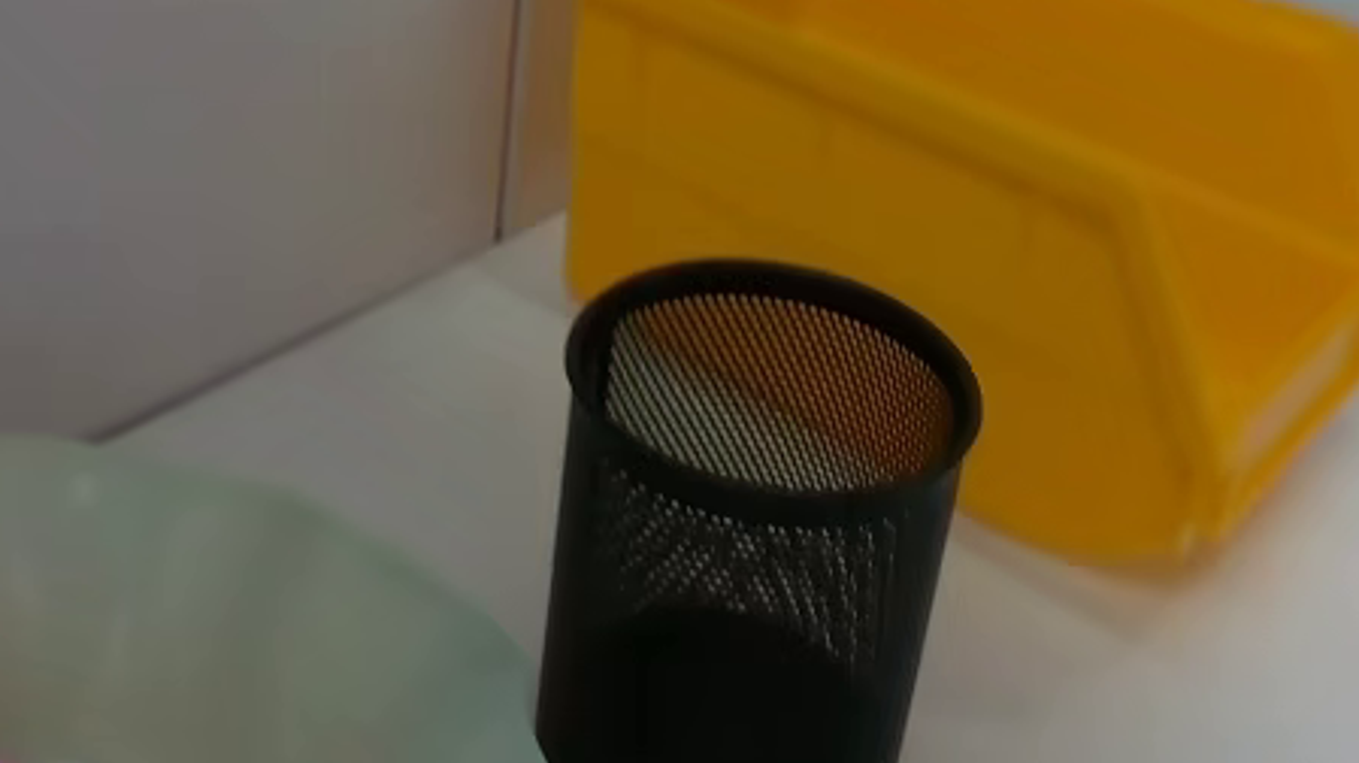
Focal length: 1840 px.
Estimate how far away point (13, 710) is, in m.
0.380
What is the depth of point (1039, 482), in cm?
46.9
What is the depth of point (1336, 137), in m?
0.518
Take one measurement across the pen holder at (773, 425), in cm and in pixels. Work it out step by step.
Real span: about 7.4 cm
Edge pixels: (558, 550), (938, 580)
Span in the image = sqrt((938 - 558)^2 + (580 - 550)^2) = 381 px
